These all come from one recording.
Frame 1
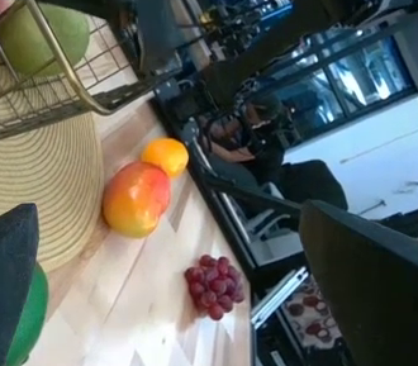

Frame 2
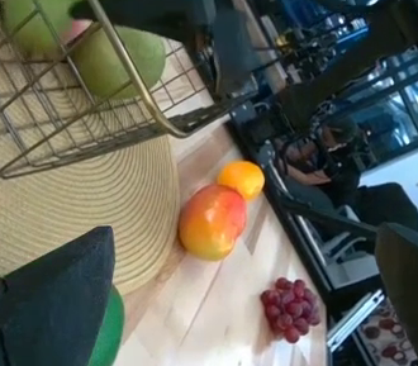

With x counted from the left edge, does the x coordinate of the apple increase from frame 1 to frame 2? Yes.
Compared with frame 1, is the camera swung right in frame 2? No.
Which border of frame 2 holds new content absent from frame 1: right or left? Left.
